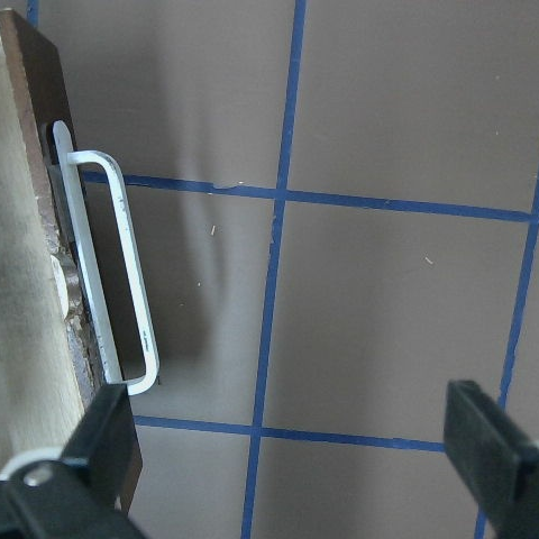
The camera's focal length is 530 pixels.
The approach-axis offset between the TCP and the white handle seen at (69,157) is 0.189 metres.
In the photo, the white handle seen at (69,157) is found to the left of the gripper.
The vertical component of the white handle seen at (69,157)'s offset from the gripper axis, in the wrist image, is 0.070 metres up.
